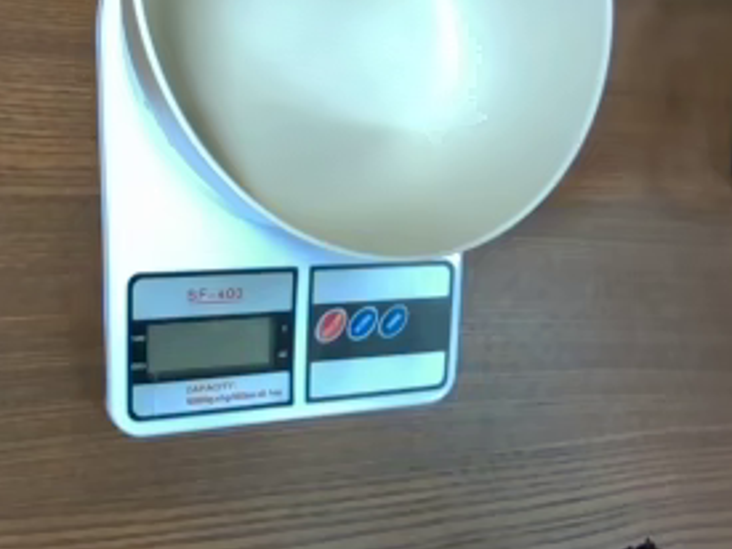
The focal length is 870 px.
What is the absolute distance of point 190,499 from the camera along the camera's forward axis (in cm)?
34.0

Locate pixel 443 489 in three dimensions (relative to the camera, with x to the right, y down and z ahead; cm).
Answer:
(3.4, 9.7, 40.0)

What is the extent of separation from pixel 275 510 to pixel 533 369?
0.143 meters

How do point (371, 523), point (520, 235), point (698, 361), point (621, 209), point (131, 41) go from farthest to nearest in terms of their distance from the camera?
1. point (698, 361)
2. point (621, 209)
3. point (520, 235)
4. point (371, 523)
5. point (131, 41)

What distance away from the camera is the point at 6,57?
30.0 cm

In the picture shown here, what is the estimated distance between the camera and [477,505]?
0.411m

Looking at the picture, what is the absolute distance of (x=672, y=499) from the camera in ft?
1.549

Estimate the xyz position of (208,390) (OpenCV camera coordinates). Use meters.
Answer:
(-0.060, 0.044, 0.324)

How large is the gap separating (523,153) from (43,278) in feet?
0.577

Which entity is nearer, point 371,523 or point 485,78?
point 485,78

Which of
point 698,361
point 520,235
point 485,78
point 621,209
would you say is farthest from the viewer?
point 698,361

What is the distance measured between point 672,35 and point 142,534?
0.352 m

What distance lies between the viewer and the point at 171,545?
33.6 cm

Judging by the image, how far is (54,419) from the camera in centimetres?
31.2

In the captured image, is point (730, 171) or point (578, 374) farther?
point (730, 171)

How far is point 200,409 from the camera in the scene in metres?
0.324

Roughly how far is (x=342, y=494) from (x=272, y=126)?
0.163 m

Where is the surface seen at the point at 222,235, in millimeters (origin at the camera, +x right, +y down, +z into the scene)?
(-54, -14, 318)

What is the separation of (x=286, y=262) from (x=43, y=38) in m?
0.123

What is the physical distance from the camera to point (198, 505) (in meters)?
0.341

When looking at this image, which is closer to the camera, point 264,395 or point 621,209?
point 264,395

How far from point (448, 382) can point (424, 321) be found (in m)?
0.031

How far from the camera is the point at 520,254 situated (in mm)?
417
